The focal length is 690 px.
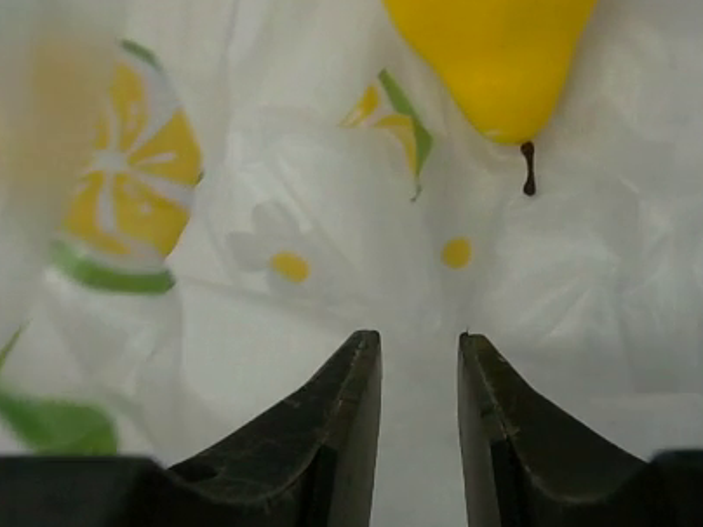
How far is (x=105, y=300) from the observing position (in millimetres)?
271

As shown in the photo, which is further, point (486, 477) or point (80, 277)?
point (80, 277)

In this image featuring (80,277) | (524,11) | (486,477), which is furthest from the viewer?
(80,277)

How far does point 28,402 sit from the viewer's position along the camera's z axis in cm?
28.1

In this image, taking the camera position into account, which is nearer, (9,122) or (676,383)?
(676,383)

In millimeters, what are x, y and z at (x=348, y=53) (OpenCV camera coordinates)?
(-1, -79, 258)

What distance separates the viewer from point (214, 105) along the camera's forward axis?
26.9cm

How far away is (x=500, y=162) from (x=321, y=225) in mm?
67

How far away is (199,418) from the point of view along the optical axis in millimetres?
254

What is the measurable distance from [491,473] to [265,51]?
218 millimetres

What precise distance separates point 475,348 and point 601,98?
14.1cm

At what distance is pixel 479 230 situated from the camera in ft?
0.783

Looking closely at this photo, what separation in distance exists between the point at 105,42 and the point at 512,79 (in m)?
0.173

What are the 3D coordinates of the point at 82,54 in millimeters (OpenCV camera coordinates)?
(-111, -87, 293)

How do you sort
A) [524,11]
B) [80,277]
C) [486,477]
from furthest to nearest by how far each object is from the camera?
1. [80,277]
2. [524,11]
3. [486,477]

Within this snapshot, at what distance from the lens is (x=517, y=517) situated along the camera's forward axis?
0.065 meters

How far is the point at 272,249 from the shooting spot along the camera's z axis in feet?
0.807

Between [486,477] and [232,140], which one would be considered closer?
[486,477]

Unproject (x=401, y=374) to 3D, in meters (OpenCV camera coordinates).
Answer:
(0.017, 0.038, 0.234)

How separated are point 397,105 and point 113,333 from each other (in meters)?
0.137

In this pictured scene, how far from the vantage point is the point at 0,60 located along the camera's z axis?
0.305m

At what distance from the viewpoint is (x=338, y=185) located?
0.771 feet

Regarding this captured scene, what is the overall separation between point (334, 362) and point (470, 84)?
13.3 cm
